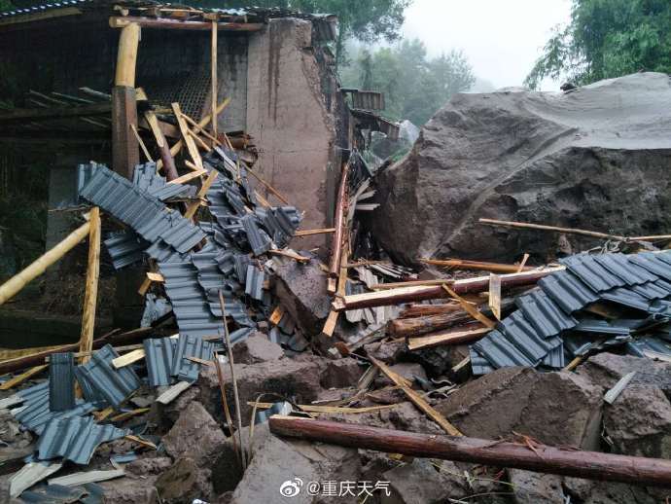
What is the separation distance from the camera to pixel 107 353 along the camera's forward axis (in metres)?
4.73

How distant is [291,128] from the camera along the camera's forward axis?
8594 millimetres

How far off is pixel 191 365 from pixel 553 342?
3.53 metres

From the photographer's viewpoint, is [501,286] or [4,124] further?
[4,124]

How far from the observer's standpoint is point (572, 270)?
464 cm

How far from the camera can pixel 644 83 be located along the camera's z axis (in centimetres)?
861

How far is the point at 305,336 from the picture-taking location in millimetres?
6090

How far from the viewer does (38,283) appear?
1088 centimetres

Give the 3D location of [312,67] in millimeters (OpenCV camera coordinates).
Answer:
(-426, -3433, 8570)

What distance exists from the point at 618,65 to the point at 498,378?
1351 centimetres

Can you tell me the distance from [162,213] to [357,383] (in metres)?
3.36

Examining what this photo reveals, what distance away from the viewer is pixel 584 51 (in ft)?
53.0

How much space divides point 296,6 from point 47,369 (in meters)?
17.3

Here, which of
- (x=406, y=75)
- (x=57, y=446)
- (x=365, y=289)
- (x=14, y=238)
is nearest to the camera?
(x=57, y=446)

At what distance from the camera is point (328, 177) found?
8.60 m

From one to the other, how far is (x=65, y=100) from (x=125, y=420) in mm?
5606

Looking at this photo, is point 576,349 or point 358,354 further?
point 358,354

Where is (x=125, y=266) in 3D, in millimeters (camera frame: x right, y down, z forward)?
(-2727, 184, 5988)

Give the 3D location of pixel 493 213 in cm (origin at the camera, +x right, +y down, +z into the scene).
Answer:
(256, -62, 746)

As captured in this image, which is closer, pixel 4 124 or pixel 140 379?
pixel 140 379

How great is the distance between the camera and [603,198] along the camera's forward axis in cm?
711

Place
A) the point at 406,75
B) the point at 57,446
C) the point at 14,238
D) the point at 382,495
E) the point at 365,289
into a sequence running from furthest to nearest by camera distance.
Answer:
1. the point at 406,75
2. the point at 14,238
3. the point at 365,289
4. the point at 57,446
5. the point at 382,495

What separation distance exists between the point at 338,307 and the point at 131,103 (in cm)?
435
